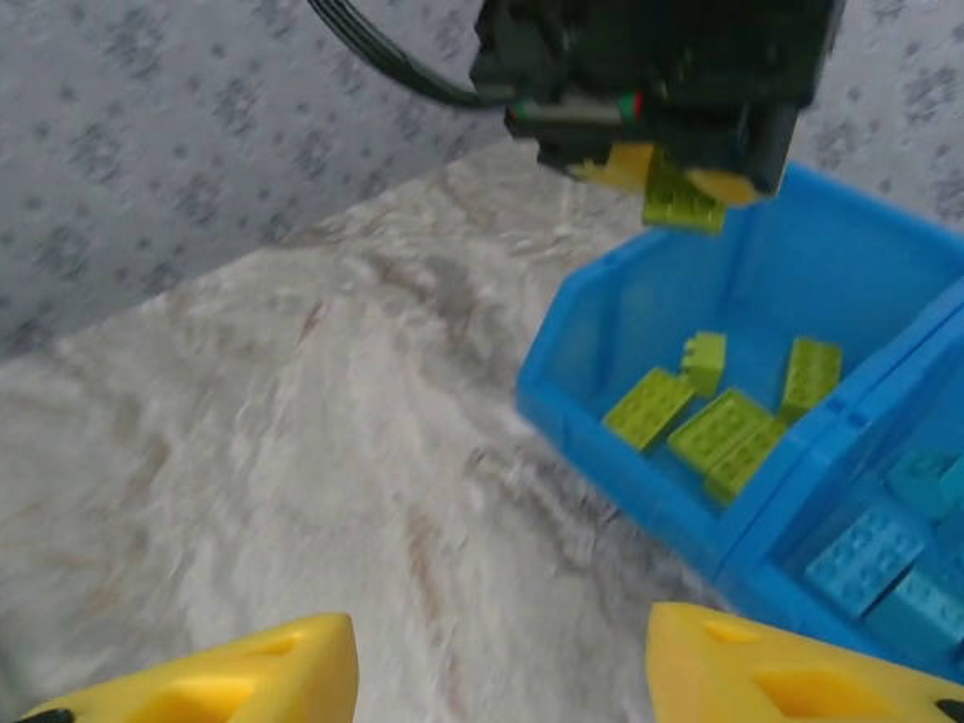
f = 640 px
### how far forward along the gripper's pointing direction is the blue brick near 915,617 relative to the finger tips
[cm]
15.6 cm.

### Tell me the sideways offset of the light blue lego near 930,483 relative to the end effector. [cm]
Right by 24.5 cm.

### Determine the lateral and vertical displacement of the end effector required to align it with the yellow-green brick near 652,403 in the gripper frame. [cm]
Right by 10.1 cm; down by 10.6 cm.

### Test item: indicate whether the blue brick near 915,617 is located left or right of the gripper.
Right.

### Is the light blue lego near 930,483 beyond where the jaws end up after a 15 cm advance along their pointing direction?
Yes.

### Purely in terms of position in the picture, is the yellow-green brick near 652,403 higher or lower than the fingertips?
Higher.

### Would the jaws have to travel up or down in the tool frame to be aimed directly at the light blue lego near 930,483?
Down.

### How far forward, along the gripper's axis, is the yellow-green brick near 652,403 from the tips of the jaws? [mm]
296 mm.

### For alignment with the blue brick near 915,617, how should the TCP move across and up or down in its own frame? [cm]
Right by 19.9 cm; down by 15.1 cm.

